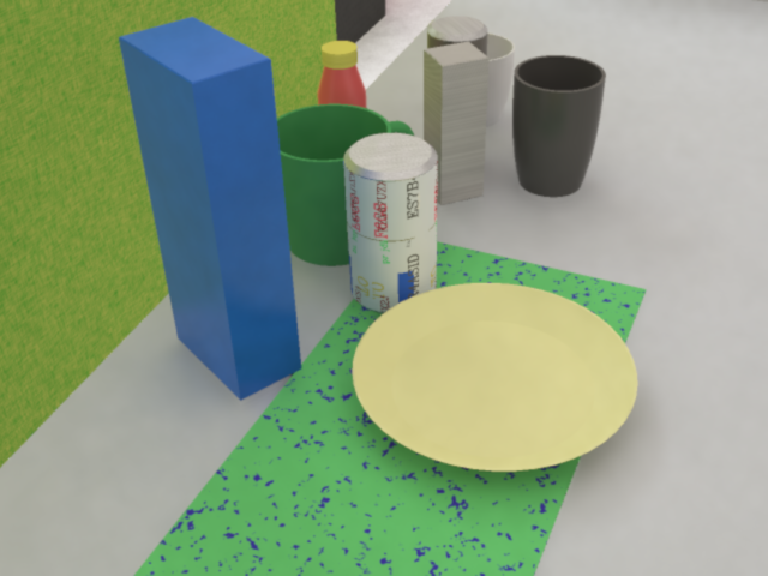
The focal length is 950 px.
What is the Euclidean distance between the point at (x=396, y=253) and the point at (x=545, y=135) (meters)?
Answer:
0.209
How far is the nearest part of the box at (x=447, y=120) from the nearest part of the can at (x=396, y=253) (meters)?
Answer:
0.102
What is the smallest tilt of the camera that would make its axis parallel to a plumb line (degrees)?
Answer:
54
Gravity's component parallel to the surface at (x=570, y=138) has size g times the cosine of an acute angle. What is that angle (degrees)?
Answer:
3
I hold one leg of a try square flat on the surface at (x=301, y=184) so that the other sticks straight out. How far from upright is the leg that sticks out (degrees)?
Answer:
89
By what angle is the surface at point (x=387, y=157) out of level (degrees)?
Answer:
0
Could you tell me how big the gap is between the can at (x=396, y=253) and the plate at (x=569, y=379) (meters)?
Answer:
0.005
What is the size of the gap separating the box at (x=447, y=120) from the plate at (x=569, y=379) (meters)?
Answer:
0.149
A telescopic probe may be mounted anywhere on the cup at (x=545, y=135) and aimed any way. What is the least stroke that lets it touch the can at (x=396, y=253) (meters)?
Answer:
0.150
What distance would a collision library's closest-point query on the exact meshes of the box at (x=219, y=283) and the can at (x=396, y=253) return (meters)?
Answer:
0.074
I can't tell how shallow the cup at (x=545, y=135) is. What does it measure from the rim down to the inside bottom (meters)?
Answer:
0.102
